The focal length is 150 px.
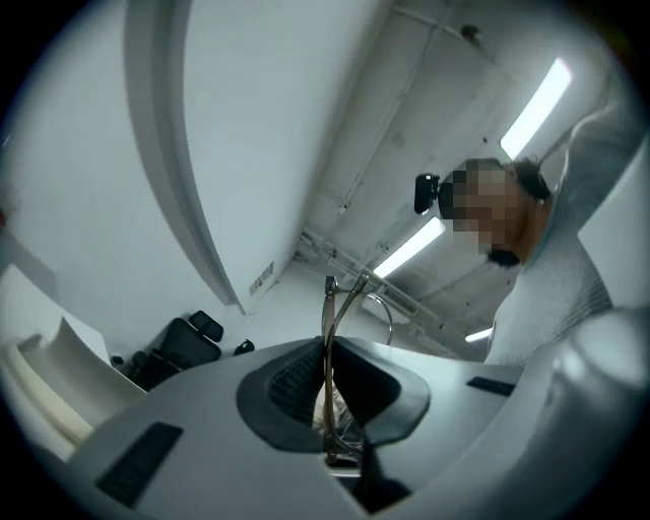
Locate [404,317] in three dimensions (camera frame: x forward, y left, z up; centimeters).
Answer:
(297.6, -169.3, -120.2)

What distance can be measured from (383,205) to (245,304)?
105.60 inches

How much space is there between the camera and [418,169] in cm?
167.6

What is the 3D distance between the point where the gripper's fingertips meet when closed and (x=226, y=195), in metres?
0.963

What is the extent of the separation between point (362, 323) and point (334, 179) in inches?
121.87

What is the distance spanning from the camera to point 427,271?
2.729 metres

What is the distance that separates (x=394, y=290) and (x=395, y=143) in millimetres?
2626

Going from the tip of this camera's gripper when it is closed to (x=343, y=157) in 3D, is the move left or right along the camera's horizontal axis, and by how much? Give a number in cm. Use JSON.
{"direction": "right", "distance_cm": 22.8}

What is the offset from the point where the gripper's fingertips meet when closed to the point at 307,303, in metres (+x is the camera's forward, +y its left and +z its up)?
(3.207, 0.419, -0.872)

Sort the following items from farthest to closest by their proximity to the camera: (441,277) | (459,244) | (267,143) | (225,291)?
(441,277)
(459,244)
(225,291)
(267,143)

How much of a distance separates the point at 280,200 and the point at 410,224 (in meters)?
1.989

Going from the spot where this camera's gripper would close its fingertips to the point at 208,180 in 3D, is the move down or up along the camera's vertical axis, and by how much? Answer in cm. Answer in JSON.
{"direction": "up", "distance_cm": 44.1}

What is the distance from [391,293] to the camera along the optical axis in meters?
3.003

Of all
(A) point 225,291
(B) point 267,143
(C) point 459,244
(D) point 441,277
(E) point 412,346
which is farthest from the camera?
(E) point 412,346

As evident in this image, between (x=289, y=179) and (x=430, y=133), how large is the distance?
5.865 feet

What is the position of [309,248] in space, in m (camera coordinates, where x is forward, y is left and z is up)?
(3.390, 0.369, 0.295)

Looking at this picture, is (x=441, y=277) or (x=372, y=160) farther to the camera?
(x=441, y=277)

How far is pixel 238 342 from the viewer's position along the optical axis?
2370 mm

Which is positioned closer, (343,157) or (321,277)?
(343,157)

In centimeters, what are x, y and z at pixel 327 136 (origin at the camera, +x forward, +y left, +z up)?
(142.7, -2.0, 139.1)

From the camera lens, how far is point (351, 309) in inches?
140.91

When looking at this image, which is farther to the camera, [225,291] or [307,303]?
[307,303]

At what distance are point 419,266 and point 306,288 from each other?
2485 mm

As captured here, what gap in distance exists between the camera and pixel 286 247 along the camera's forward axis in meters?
2.718

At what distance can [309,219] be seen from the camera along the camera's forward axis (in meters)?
2.833

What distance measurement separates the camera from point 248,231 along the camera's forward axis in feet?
4.006

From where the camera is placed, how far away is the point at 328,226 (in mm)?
2783
